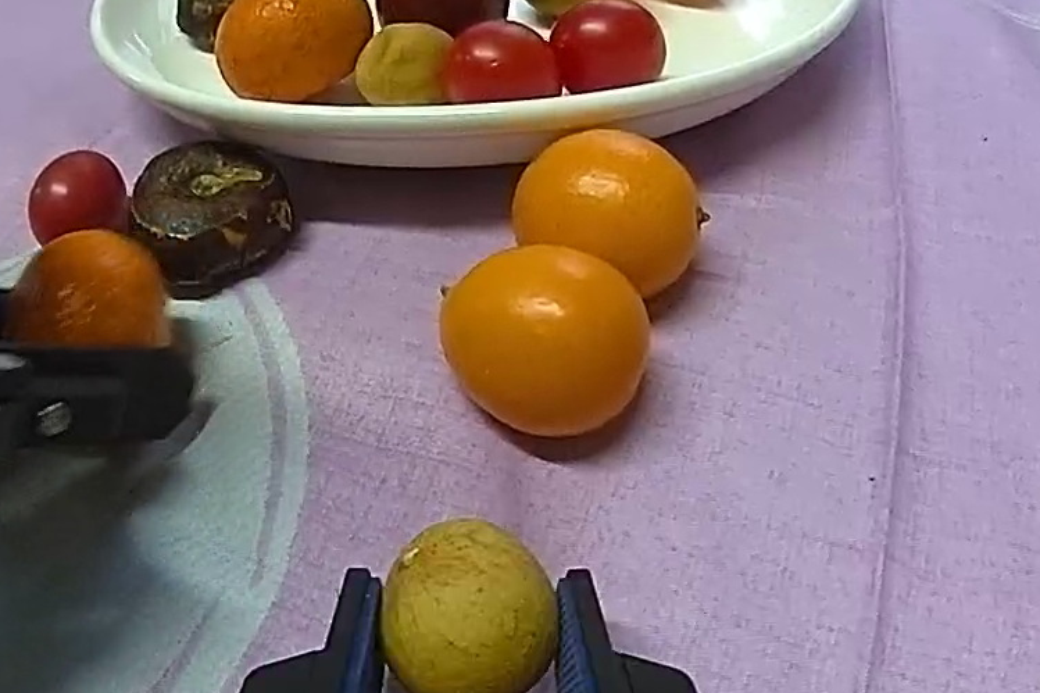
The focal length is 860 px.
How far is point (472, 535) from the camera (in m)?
0.12
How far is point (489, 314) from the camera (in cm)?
15.0
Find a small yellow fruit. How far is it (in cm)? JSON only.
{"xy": [467, 614], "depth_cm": 10.8}
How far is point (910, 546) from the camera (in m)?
0.14
